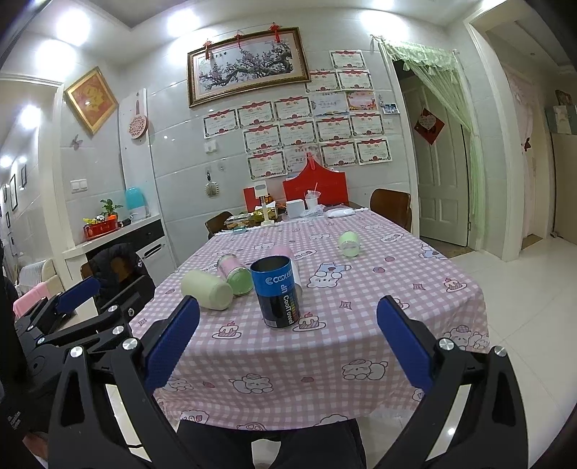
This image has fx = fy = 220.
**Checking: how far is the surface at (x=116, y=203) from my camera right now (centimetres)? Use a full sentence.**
The estimated depth of the surface at (x=116, y=203) from the camera is 144.7 cm.

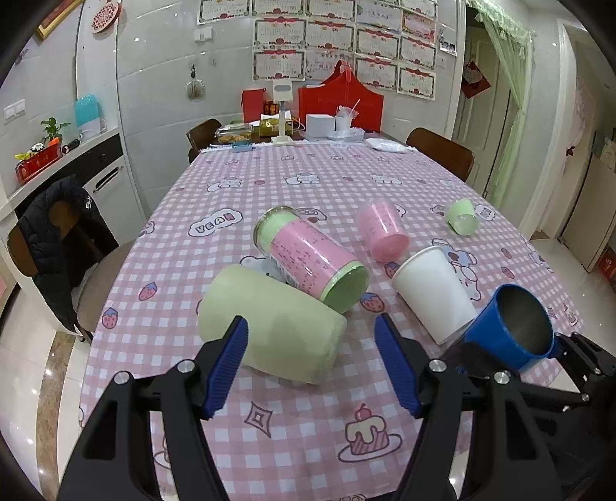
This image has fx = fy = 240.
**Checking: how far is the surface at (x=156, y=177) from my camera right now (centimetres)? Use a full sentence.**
The estimated depth of the surface at (x=156, y=177) from the camera is 118.9 cm.

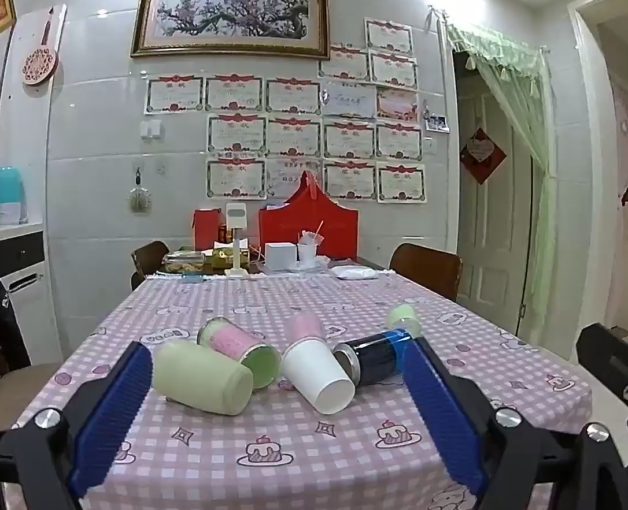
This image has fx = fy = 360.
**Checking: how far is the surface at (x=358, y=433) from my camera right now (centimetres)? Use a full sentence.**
The estimated depth of the surface at (x=358, y=433) from the camera is 36.1 cm.

